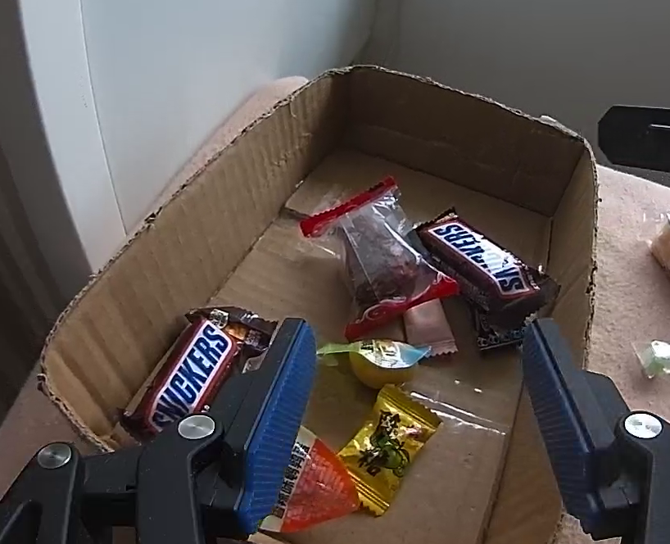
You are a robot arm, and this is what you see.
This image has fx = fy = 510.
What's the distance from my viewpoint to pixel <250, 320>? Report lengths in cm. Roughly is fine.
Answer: About 22 centimetres
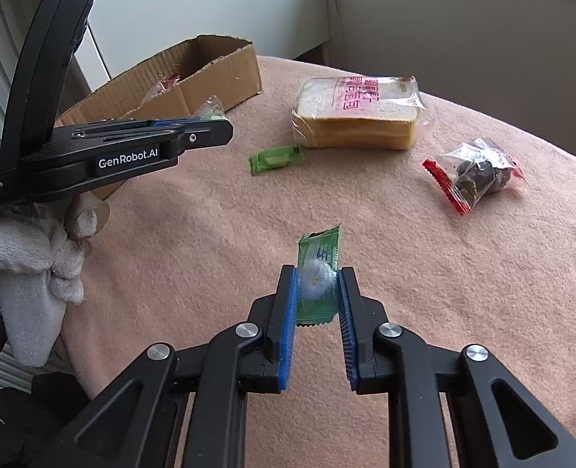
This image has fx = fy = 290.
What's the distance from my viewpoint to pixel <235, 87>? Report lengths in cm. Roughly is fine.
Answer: About 28 centimetres
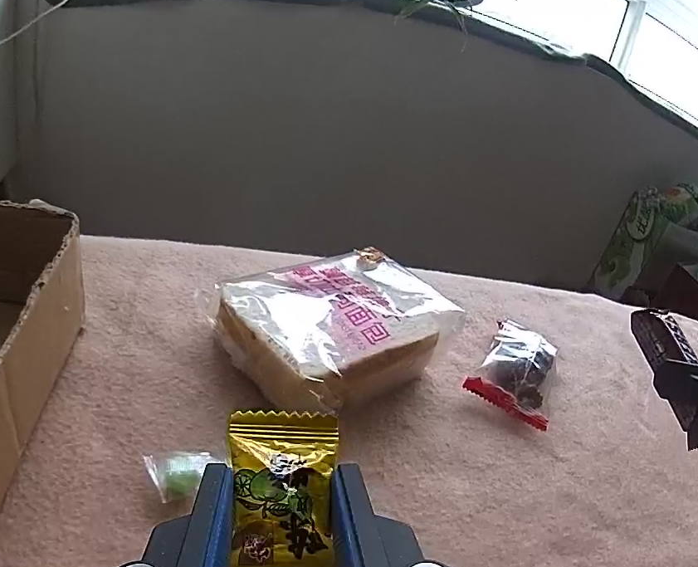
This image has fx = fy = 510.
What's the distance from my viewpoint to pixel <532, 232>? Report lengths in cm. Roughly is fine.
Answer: About 93 centimetres
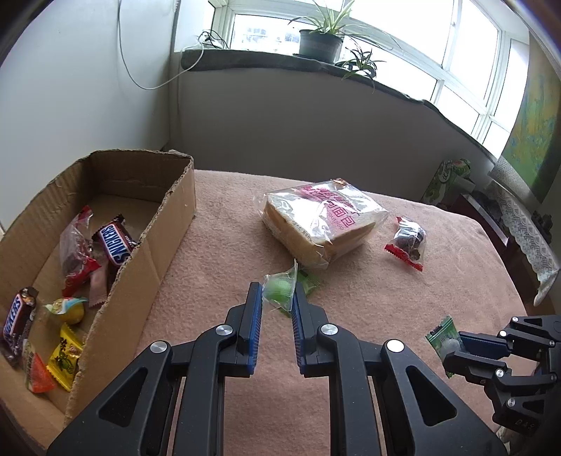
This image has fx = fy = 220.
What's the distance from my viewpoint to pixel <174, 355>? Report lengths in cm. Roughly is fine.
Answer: About 7 centimetres
